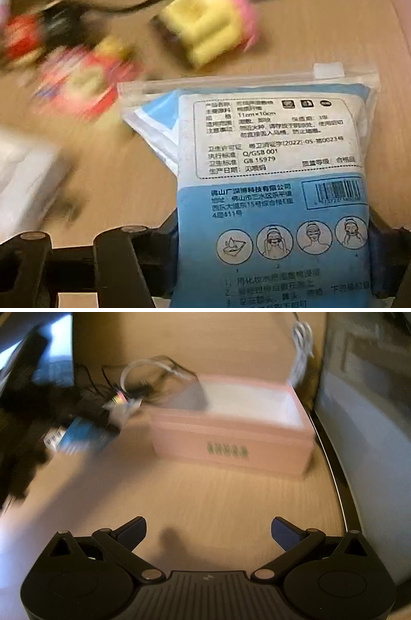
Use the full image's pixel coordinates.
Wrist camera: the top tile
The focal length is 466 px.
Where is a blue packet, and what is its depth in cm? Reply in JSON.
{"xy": [270, 182], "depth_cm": 11.8}
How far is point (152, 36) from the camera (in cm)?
28.6
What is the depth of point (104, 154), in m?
0.220
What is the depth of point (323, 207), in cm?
11.8
